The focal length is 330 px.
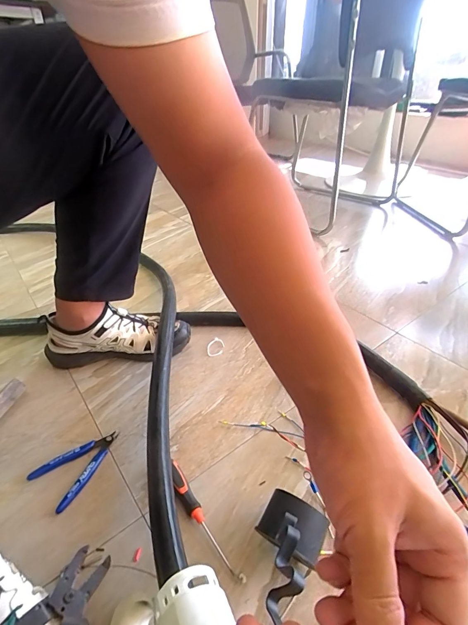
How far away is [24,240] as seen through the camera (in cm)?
114.4

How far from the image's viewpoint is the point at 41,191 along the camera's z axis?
15.66 inches

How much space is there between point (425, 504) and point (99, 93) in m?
0.46

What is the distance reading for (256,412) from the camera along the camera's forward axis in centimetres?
54.6

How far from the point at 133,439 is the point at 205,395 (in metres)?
0.14

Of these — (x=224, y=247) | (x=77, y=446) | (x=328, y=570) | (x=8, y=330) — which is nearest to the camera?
(x=328, y=570)

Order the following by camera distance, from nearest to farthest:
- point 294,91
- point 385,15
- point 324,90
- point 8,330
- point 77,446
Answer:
point 77,446
point 8,330
point 385,15
point 324,90
point 294,91

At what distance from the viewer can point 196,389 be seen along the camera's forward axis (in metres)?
0.59

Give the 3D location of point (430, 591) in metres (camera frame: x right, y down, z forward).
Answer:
(0.102, 0.144, 0.170)

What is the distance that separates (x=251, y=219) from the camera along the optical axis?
26.3cm

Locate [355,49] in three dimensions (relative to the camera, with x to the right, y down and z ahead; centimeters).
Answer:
(33.8, -72.9, 91.1)

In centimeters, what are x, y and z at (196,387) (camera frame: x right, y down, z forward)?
(-6.9, 13.6, 59.7)

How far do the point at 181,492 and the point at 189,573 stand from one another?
0.468 feet

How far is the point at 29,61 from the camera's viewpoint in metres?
0.34

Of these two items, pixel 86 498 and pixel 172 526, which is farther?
pixel 86 498

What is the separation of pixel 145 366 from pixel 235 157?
0.47 m

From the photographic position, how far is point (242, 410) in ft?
1.80

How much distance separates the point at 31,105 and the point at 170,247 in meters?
0.79

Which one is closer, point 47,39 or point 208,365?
point 47,39

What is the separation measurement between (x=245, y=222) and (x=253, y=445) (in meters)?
0.37

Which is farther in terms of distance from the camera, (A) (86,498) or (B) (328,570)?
(A) (86,498)

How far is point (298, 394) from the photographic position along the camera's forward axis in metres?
0.23

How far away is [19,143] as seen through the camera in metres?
0.36
